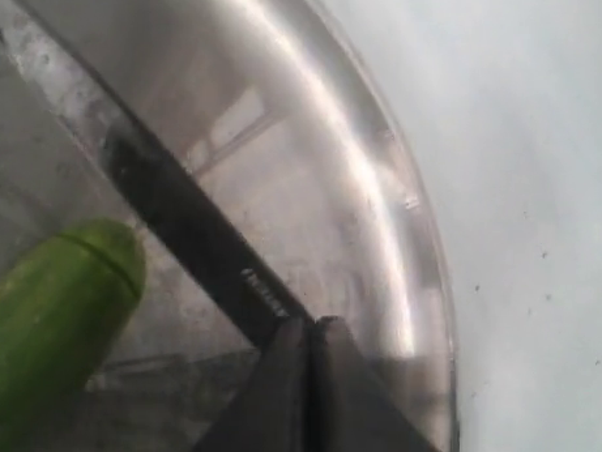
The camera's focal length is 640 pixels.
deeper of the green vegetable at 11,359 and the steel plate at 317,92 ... The steel plate.
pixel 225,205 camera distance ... 7 inches.
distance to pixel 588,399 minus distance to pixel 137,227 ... 4 inches.
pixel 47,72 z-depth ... 6 inches.
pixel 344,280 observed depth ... 8 inches.
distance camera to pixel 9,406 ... 5 inches.
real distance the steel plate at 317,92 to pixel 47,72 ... 3 inches.
